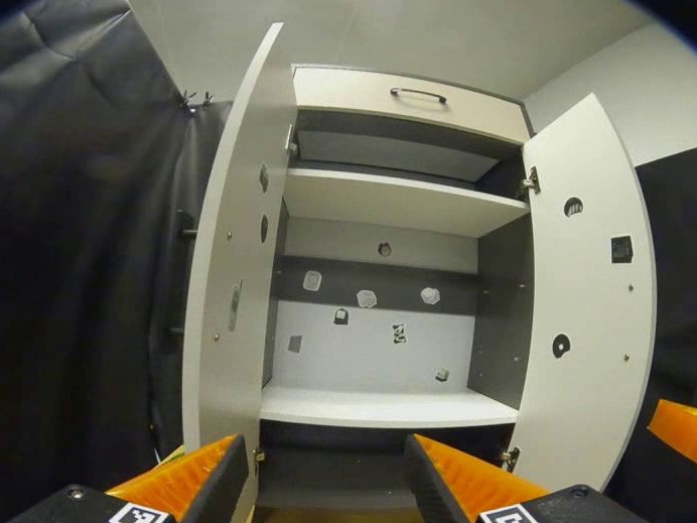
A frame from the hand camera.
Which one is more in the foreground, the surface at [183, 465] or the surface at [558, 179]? The surface at [183, 465]
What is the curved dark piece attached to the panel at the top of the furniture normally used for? It is a handle, normally used for pulling something open.
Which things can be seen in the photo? The photo shows a white and grey cabinet with shelves and small stickers, black sheeting, a plain wall, and gripper fingers with orange parts.
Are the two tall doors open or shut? Both tall doors are open.
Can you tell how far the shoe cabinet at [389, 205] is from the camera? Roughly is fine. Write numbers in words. Sixty-five centimetres
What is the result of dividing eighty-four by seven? Eighty-four divided by seven is twelve.
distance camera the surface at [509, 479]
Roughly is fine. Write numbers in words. Eight centimetres
